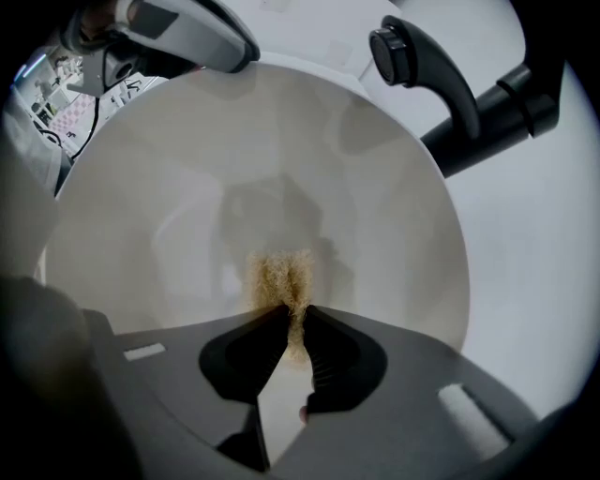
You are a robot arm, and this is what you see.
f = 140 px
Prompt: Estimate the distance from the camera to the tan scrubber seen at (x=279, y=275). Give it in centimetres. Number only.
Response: 10.9

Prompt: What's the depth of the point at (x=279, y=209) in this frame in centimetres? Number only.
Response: 10.0

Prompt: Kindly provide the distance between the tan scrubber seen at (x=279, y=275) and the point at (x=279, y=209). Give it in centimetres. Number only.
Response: 5.1

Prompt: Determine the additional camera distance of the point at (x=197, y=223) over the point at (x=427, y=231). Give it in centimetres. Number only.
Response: 2.8

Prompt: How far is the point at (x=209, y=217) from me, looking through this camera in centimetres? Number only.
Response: 9.8

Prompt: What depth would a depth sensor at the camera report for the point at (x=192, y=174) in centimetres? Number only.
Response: 9.2

